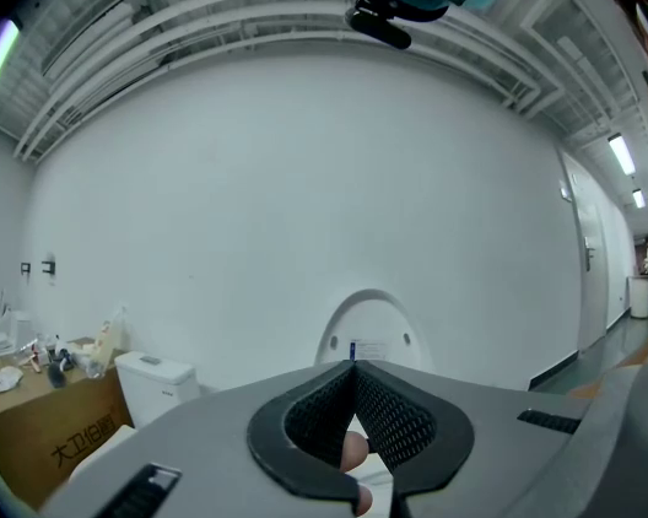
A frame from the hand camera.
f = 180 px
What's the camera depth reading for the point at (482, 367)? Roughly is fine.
0.62 m.

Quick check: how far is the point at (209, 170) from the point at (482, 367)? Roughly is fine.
1.59 m.

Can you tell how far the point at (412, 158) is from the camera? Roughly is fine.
0.76 m.

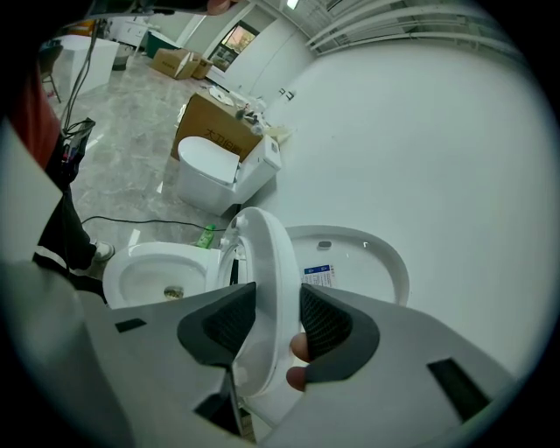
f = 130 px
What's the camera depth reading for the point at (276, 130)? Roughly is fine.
0.98 m.

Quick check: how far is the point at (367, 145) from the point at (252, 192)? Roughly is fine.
0.70 m.

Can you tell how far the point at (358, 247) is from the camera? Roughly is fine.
0.33 m.

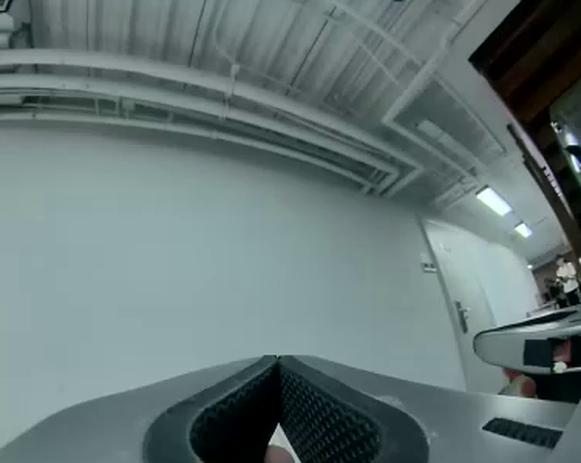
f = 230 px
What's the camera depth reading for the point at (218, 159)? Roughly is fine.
1.52 m.

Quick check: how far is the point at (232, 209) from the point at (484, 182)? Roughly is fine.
2.81 m.

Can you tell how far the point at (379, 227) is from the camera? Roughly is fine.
1.98 m.

